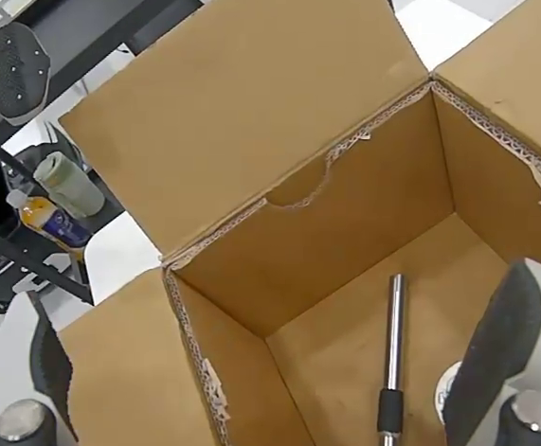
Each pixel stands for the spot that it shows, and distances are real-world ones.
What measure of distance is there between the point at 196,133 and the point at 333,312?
21.0 centimetres

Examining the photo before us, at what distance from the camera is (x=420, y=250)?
1.369 ft

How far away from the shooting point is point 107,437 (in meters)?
0.27

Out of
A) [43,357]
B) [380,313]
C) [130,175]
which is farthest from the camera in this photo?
[380,313]

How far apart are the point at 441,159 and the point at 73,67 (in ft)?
1.66

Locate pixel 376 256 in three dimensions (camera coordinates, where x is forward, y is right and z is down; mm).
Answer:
(421, 96, 34)

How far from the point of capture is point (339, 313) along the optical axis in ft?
1.38

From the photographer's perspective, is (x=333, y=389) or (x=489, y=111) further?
(x=333, y=389)

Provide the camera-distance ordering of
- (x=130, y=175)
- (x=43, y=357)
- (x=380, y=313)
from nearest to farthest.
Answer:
(x=43, y=357)
(x=130, y=175)
(x=380, y=313)

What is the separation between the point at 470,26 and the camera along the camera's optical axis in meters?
0.55

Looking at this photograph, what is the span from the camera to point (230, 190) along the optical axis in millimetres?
326

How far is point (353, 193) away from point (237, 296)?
128 millimetres

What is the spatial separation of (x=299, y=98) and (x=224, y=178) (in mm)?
77

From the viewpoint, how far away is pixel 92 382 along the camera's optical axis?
0.30m

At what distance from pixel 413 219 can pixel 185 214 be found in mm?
201

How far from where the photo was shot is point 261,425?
29.4 centimetres

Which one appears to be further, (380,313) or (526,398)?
(380,313)

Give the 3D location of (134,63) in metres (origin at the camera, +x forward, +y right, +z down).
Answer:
(0.315, -0.093, -0.105)

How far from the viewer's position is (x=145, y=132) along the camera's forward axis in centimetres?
32.1

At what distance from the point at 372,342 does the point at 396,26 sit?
25.2 cm

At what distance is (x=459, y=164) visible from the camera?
0.34 meters

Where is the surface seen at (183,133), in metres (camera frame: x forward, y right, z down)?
(0.322, -0.062, -0.059)

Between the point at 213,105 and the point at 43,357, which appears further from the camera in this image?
the point at 213,105
